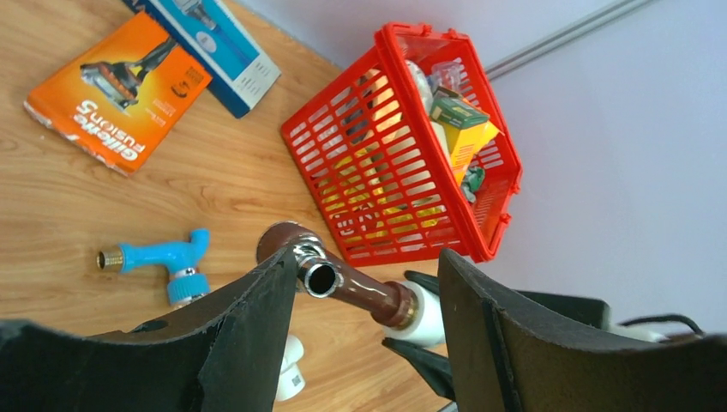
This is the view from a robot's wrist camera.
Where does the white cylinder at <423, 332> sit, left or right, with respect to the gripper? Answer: right
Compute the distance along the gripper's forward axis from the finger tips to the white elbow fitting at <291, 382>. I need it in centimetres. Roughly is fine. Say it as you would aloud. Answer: three centimetres
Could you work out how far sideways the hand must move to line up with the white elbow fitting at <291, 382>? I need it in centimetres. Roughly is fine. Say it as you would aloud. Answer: left: nine centimetres
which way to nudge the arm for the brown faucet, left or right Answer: left
